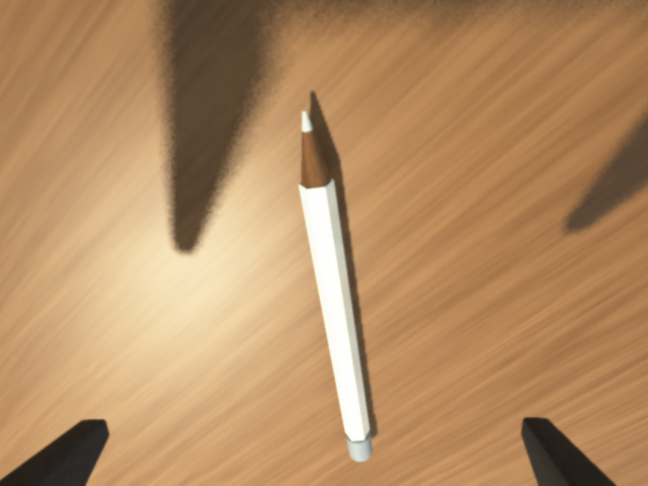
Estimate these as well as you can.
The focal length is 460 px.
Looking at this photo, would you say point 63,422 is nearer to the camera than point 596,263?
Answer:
No.
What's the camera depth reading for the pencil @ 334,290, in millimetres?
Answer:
Approximately 117 mm.
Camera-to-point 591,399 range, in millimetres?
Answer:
Approximately 148 mm.
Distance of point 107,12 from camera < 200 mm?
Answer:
Yes.
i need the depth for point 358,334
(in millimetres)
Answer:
Approximately 135 mm.
